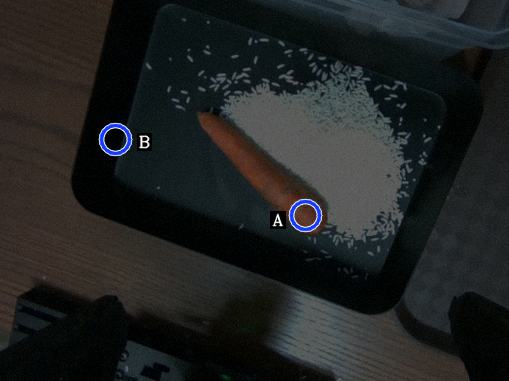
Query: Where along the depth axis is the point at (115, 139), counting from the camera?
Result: Estimated at 0.303 metres.
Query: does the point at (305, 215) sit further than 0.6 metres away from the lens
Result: no
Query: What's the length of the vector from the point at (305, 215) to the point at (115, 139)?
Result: Somewhere around 0.173 metres.
